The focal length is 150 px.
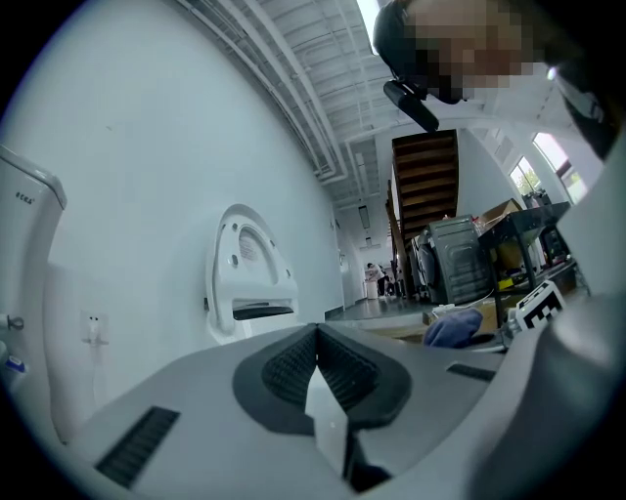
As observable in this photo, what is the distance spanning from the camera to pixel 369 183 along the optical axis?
2907 millimetres

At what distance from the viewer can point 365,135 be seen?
1.671 m

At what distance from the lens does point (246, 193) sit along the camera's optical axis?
2.645 feet

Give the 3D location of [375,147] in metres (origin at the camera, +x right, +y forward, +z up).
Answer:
(1.044, 2.114, 1.755)

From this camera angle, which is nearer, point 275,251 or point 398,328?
point 275,251

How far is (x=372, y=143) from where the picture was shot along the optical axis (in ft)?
6.643

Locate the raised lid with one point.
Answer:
(247,267)

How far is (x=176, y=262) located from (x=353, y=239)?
4.366 meters

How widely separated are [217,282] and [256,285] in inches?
5.15

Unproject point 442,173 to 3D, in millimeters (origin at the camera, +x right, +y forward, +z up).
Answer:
(2310, 1966, 1389)

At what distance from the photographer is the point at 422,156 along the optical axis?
1893 millimetres

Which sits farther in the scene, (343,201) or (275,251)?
(343,201)

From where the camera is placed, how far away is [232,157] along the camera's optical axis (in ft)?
2.365

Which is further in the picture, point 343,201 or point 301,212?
point 343,201

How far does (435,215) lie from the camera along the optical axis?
249.6cm

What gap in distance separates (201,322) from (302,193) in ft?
5.100

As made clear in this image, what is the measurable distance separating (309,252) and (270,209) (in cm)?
64.0

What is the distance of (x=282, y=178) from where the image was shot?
1.253 m
